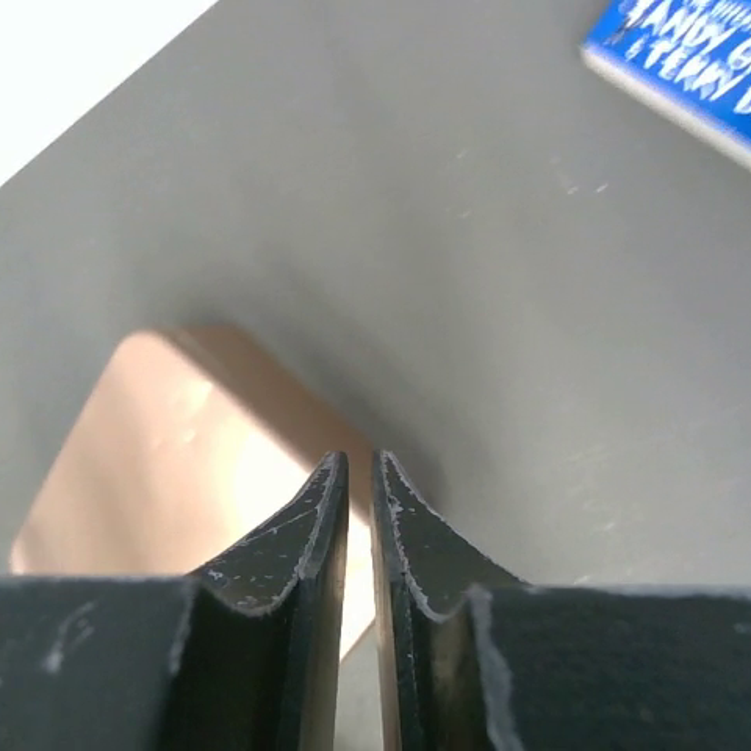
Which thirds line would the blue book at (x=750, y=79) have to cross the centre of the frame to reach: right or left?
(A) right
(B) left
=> (B)
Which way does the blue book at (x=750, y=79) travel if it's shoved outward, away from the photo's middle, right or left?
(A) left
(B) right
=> (B)
